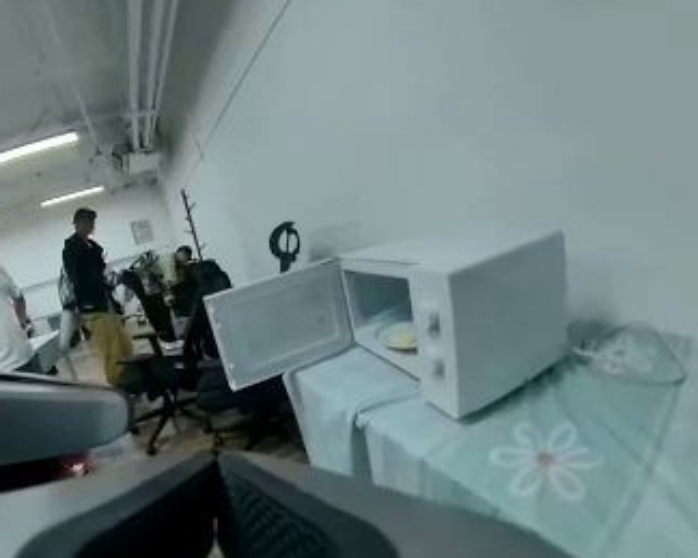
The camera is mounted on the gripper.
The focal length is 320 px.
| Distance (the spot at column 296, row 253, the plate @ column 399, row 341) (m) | 0.88 |
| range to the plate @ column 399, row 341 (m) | 0.76 |
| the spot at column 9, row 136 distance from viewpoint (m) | 2.43 |
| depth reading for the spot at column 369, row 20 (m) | 1.02 |
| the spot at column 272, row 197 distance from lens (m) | 1.99 |
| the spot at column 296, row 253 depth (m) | 1.53 |
